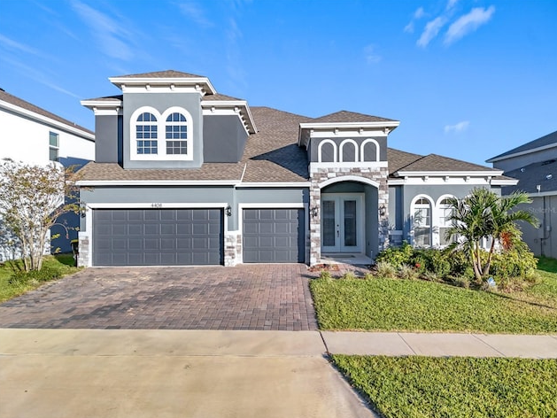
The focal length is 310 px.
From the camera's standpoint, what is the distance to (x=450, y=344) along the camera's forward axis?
5396 mm

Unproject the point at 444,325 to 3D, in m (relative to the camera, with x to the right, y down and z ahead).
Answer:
(3.34, 2.34, 6.18)

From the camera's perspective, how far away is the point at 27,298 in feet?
26.4

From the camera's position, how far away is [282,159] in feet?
47.1

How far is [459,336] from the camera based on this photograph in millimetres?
5727

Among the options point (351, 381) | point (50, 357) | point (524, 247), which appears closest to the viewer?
point (351, 381)

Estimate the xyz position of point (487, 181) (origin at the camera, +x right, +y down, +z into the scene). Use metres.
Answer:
(8.44, -1.09, 12.44)

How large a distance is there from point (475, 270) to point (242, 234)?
325 inches

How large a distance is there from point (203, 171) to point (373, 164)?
692cm

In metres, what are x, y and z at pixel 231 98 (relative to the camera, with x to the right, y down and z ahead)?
(-2.07, -4.87, 13.62)

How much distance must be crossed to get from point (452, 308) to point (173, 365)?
6.16m

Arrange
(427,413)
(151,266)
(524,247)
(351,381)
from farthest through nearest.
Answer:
(151,266), (524,247), (351,381), (427,413)

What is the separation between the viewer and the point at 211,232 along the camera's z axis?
12228 mm

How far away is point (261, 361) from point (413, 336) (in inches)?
115

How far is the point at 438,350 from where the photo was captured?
16.9ft

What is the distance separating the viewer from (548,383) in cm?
413

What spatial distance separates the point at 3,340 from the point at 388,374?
657 centimetres

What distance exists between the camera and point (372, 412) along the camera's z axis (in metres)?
3.60

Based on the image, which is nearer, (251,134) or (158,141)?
(158,141)

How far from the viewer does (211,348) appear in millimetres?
5207

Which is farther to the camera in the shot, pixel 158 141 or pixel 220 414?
pixel 158 141

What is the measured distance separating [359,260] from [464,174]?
213 inches

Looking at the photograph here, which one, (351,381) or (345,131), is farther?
(345,131)
